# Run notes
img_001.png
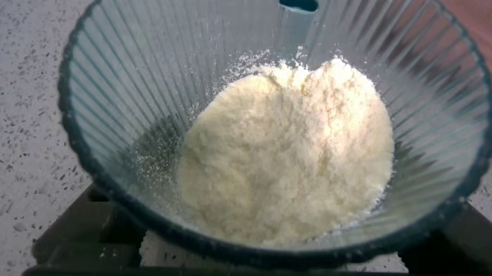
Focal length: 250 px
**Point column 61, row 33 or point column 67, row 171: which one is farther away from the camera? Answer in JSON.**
{"value": "point column 61, row 33"}

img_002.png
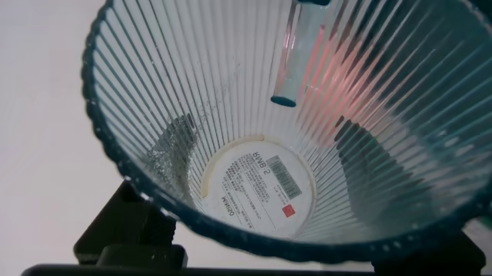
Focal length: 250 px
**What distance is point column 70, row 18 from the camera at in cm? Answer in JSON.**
{"value_cm": 33.6}

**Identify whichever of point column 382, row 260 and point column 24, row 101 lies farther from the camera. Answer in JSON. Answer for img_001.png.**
{"value": "point column 24, row 101"}

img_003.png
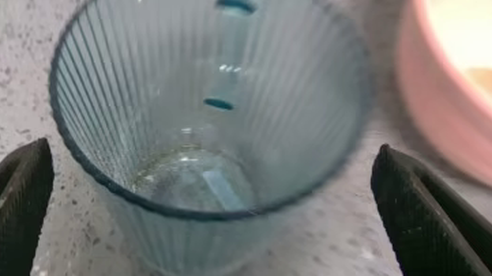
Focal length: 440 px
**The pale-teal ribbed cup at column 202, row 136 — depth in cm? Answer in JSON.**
{"value_cm": 20.0}

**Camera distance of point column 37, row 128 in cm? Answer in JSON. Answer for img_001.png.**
{"value_cm": 16.3}

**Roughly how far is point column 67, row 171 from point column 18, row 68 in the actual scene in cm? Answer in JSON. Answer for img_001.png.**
{"value_cm": 10.5}

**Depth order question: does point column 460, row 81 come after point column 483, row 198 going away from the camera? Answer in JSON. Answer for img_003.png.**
{"value": false}

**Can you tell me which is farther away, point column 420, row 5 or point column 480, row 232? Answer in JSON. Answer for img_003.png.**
{"value": "point column 420, row 5"}

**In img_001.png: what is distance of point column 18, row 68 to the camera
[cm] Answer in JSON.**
{"value_cm": 18.8}

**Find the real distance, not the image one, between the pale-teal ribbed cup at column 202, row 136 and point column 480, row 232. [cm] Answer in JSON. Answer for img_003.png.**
{"value_cm": 12.5}

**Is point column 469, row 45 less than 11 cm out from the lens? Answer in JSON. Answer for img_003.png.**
{"value": false}

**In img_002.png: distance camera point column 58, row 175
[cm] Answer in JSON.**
{"value_cm": 30.3}

